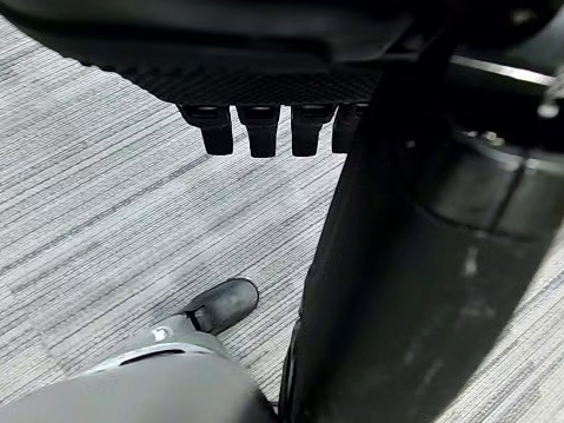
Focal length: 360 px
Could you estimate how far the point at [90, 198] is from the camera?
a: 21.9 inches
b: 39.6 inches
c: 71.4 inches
a
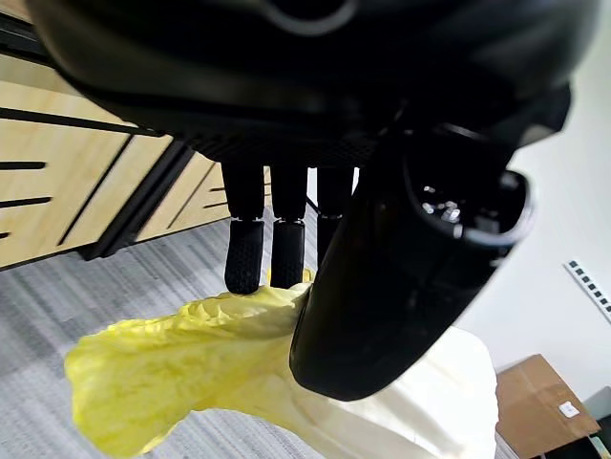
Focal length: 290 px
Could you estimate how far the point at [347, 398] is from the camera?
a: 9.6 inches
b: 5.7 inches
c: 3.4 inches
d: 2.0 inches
c
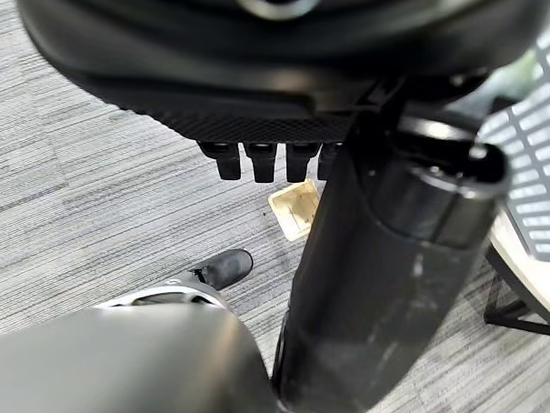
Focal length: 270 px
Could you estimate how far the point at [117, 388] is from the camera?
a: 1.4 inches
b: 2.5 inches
b
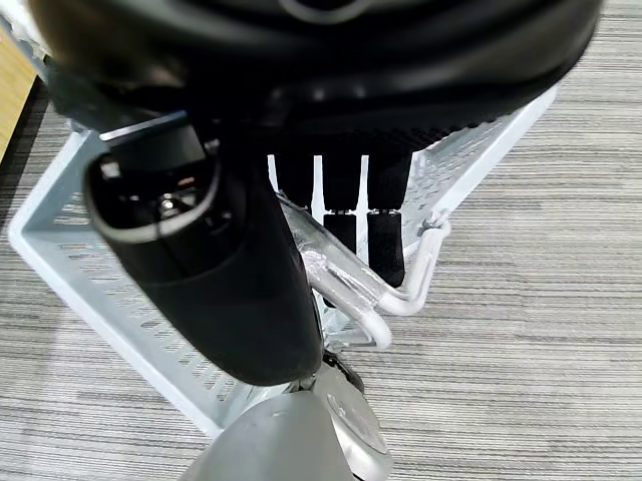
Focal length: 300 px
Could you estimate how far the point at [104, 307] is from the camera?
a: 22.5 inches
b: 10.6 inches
b
